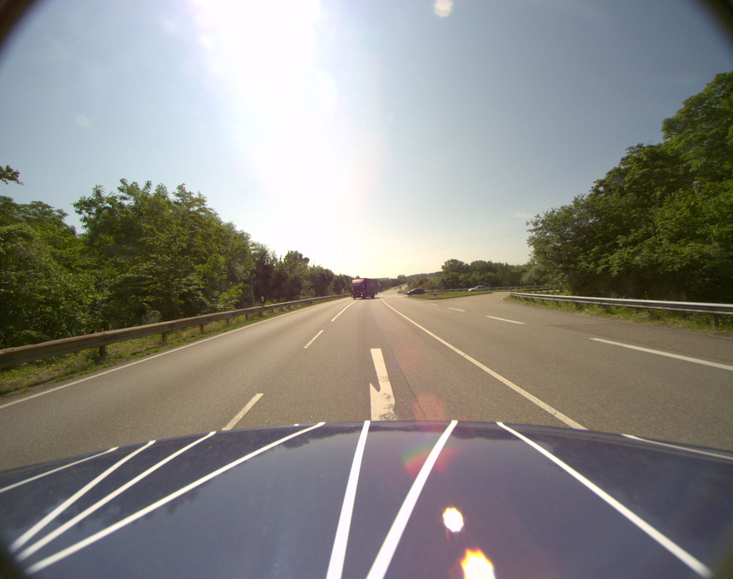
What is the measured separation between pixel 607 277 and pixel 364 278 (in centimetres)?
3169

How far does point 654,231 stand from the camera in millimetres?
17350

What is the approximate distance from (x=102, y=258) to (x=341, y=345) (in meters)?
21.4

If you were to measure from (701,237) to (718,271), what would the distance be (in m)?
3.00

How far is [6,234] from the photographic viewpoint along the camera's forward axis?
29.3ft

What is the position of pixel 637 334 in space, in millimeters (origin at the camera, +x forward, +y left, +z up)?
(7883, -8270, -1275)

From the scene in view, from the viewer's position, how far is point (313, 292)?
157ft

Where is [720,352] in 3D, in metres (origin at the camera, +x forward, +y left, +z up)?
(5.67, -7.76, -1.34)

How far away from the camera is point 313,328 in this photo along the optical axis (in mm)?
11253

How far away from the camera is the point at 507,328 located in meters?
9.77

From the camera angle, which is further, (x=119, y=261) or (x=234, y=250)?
(x=234, y=250)

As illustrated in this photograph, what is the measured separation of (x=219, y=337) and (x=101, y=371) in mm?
3966

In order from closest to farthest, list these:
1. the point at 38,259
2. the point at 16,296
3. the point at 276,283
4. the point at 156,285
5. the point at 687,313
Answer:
the point at 687,313, the point at 16,296, the point at 38,259, the point at 156,285, the point at 276,283

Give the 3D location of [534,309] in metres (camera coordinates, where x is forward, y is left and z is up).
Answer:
(15.94, -10.34, -1.09)

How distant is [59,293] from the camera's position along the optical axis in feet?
29.3

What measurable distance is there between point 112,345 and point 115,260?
18338mm

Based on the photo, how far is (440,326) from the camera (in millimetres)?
10562

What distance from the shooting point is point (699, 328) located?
25.7ft

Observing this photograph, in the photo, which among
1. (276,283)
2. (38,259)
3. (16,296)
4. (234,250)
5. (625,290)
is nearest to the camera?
(16,296)

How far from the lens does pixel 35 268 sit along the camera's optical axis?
439 inches

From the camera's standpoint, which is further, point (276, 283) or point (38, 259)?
point (276, 283)

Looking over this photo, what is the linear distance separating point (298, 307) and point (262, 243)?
34.6 feet

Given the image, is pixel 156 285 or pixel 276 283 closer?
pixel 156 285
